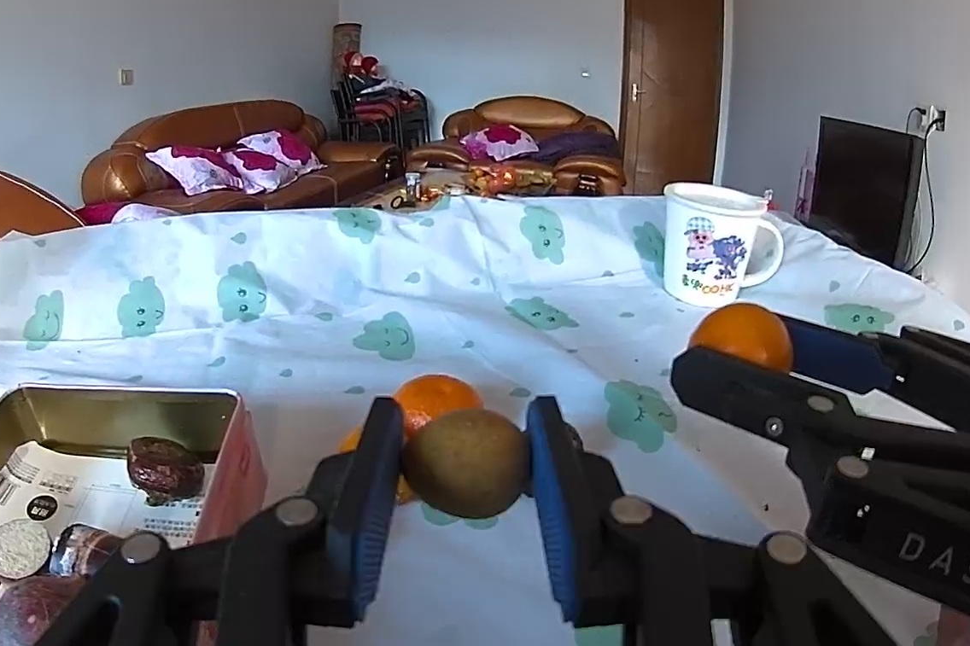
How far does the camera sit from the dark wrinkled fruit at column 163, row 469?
I'd say 19.2 cm.
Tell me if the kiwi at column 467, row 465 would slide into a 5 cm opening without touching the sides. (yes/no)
Yes.
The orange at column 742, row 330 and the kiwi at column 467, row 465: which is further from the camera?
The orange is further.
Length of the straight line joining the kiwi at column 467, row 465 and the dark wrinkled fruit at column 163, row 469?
roughly 16.5 cm
